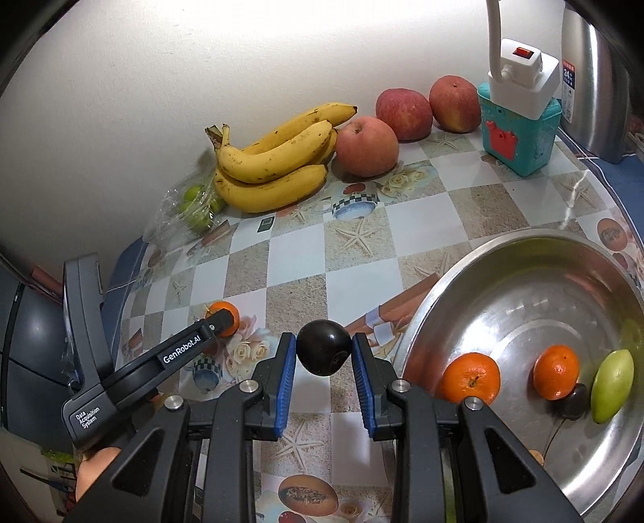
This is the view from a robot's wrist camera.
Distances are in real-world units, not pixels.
distance from the spot at pixel (332, 241) to the spot at pixel (496, 213) ... 16.5 cm
straight-line distance the spot at pixel (294, 405) to the spot at pixel (315, 132) ... 28.1 cm
the spot at pixel (271, 303) z-depth ... 24.2 cm
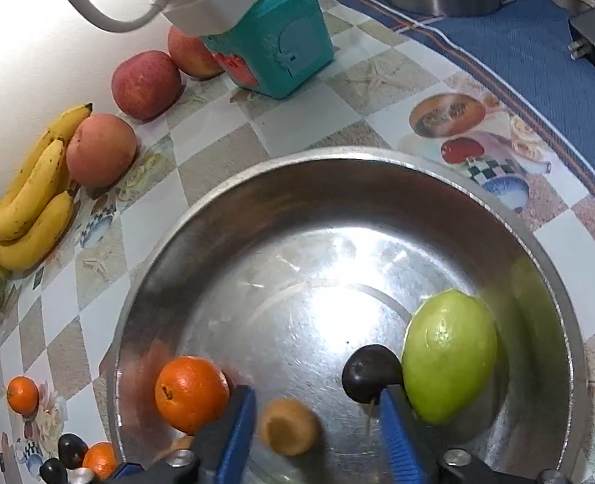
distance from the spot at pixel (381, 167) to the spot at pixel (165, 305) ... 14.1 cm
straight-line distance the spot at pixel (191, 385) to the spot at pixel (86, 375) ... 13.9 cm
the spot at pixel (159, 111) z-depth ... 31.8 cm
